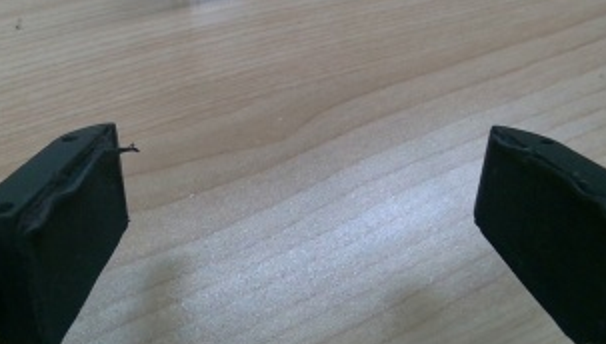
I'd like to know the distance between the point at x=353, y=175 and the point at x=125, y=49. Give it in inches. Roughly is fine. Just about 4 in.
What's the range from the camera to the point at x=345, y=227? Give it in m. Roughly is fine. Roughly 0.13 m.
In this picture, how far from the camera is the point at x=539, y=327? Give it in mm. I'd say 118 mm.
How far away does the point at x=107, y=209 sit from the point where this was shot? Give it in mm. The point at x=107, y=209 sits about 81 mm away.
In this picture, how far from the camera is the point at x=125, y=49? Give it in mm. The point at x=125, y=49 sits about 157 mm away.
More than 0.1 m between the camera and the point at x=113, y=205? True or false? false
